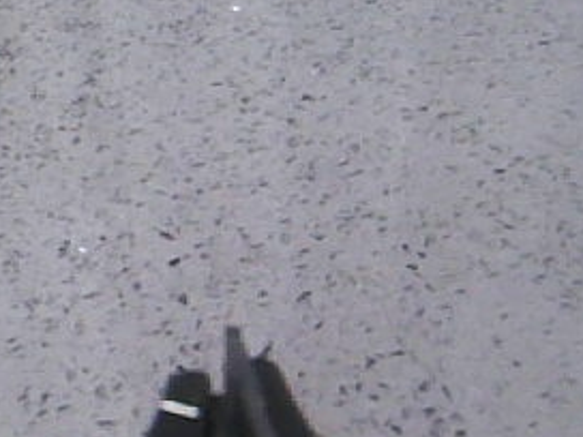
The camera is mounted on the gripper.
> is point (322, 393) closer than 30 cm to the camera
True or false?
true
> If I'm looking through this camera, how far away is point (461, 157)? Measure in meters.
It's 0.239 m away.
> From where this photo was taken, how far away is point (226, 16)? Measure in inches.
11.6 in from the camera.
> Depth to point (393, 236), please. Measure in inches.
The depth is 8.6 in.
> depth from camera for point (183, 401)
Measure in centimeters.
It's roughly 10.4 cm from the lens.
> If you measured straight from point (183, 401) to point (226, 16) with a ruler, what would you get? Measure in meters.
I get 0.204 m.
